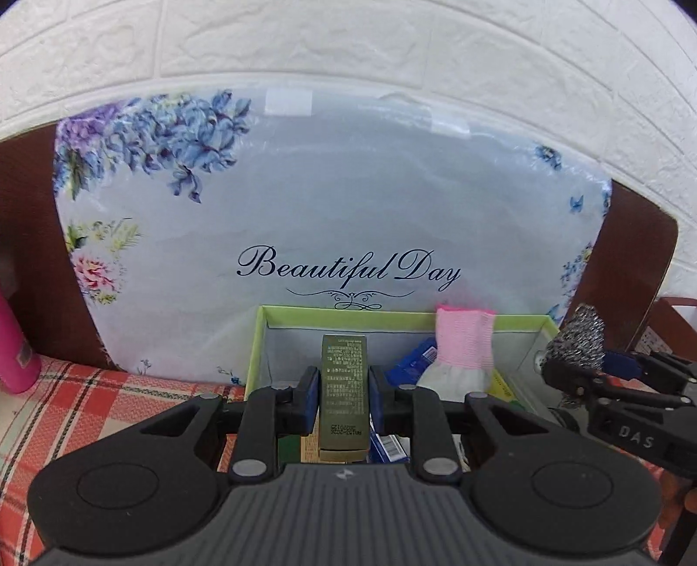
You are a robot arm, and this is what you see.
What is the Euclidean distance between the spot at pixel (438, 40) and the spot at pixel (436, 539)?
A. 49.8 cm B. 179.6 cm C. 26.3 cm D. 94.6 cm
C.
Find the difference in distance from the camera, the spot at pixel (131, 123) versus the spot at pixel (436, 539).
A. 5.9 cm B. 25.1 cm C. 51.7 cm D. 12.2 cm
D.
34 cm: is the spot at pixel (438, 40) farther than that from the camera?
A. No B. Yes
A.
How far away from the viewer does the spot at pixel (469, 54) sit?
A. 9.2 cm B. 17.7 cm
B.
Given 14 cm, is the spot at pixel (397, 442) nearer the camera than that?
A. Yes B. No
B.
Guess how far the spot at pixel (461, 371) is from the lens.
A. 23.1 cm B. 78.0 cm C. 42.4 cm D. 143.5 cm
A.
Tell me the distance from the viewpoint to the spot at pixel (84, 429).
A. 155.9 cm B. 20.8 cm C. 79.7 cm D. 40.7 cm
B.
